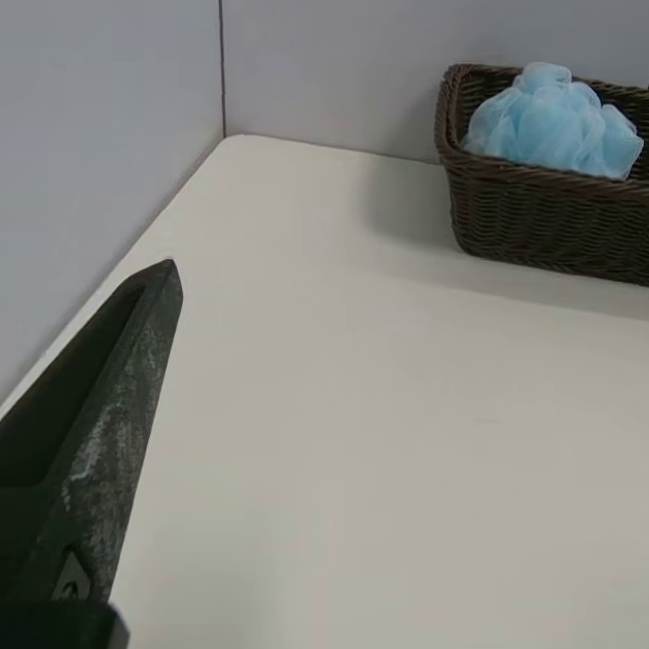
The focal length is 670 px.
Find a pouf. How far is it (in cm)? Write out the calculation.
Location: (553, 123)
Endpoints: (481, 102), (637, 134)
Size in pixels = sqrt((637 - 481)^2 + (134 - 102)^2) = 159 px
Physical size: about 11.9 cm
Distance from the camera = focal length * physical size / size in pixels = 670 * 11.9 / 159 = 50.1 cm
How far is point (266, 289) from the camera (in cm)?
48.0
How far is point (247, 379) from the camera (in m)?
0.409
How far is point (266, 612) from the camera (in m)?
0.296
